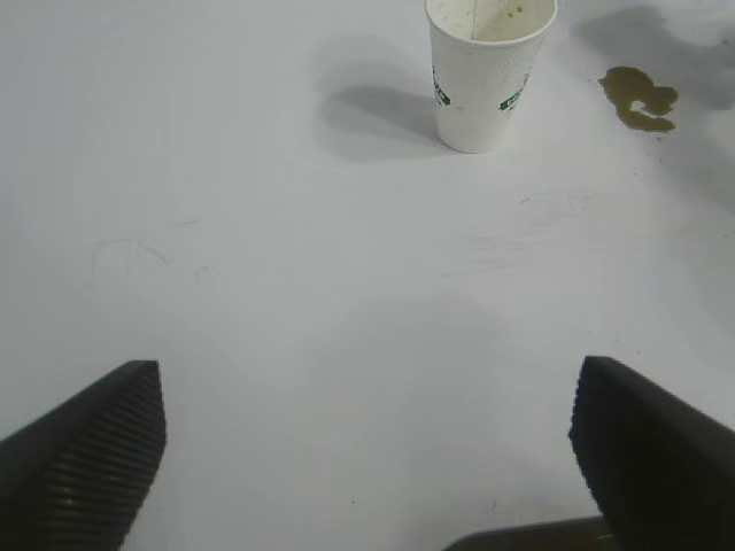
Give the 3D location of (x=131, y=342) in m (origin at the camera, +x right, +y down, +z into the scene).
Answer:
(-0.165, 0.056, 0.404)

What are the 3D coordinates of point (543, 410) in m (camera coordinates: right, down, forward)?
(0.106, 0.094, 0.373)

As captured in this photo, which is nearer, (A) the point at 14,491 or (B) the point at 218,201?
(A) the point at 14,491

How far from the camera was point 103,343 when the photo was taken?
1.325 ft

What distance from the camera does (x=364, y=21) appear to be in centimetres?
57.3

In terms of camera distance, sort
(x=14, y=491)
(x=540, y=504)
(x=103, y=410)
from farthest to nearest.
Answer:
(x=540, y=504) → (x=103, y=410) → (x=14, y=491)

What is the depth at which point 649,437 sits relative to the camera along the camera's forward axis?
9.6 centimetres

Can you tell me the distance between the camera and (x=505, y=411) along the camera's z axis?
37.3cm

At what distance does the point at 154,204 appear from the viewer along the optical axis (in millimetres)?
464

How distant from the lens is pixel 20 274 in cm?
43.4

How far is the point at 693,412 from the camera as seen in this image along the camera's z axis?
0.319ft

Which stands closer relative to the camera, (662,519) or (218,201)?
(662,519)

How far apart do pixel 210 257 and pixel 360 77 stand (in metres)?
0.217

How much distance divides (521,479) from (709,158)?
30.2 cm

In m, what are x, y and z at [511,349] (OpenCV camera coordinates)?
(0.091, 0.060, 0.395)

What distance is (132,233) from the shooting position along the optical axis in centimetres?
45.0

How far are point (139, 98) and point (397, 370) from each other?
338 mm

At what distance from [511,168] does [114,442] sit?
418 millimetres

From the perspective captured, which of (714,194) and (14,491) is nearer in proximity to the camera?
(14,491)

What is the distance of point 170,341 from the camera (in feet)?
1.324

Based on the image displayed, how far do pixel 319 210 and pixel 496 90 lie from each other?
15.7 centimetres

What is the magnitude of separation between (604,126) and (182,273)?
0.359 metres

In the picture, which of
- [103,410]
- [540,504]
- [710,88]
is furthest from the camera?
[710,88]
